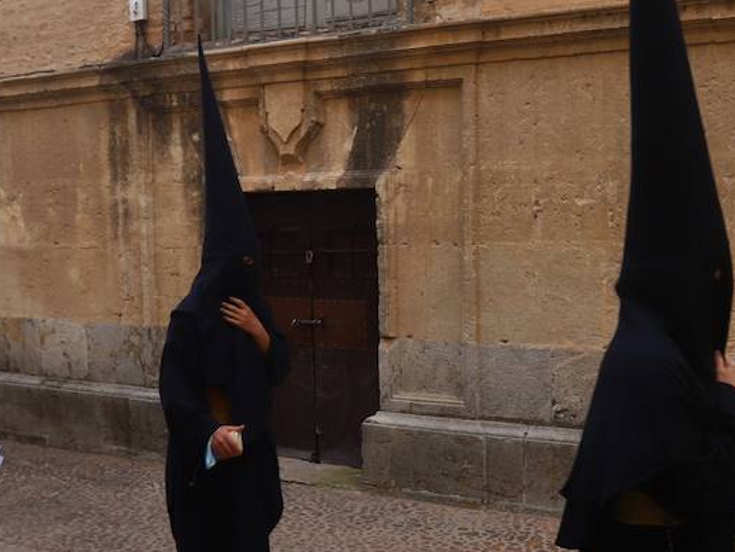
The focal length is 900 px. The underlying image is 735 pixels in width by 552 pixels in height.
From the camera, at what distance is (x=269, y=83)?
23.4ft

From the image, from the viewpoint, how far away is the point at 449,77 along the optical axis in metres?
6.27

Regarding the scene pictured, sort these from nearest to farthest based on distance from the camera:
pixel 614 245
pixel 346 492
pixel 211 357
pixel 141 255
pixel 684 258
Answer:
1. pixel 684 258
2. pixel 211 357
3. pixel 614 245
4. pixel 346 492
5. pixel 141 255

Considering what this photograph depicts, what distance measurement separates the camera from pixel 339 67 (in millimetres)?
6776

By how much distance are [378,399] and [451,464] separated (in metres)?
0.95

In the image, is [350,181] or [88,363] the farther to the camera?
[88,363]

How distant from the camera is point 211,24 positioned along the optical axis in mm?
7878

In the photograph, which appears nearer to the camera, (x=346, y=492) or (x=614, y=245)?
(x=614, y=245)

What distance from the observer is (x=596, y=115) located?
5.68m

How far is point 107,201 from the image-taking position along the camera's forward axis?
8.21 meters

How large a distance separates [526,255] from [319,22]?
8.92ft

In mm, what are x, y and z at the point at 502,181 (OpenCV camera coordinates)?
(949, -644, 6094)

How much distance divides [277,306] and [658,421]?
5645 millimetres

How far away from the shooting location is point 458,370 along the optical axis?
6.35 meters

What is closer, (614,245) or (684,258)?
(684,258)

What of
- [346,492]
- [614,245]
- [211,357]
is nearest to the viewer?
[211,357]

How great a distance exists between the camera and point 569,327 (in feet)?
19.2

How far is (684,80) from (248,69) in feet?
17.6

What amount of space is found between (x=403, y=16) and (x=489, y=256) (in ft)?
6.17

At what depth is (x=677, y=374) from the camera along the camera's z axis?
211 centimetres

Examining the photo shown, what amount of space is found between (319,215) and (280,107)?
2.82 ft

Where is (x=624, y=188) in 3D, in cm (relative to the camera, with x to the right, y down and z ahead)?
(167, -56, 559)

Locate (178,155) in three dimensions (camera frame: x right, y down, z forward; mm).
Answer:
(-1464, -966, 7737)
